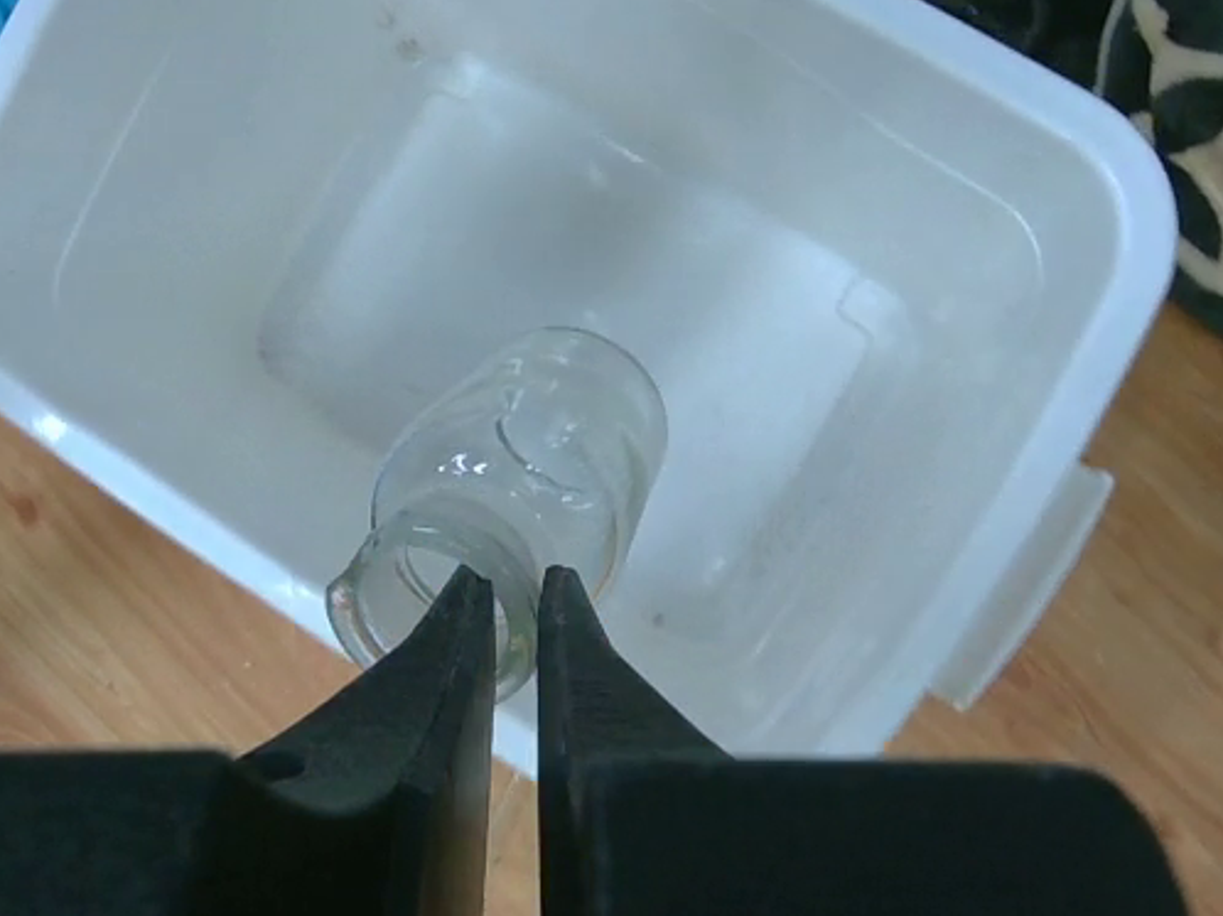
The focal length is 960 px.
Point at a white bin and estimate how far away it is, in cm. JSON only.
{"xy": [305, 141], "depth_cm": 43.4}
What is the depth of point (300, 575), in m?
0.276
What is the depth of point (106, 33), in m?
0.313
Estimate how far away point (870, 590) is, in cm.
29.2
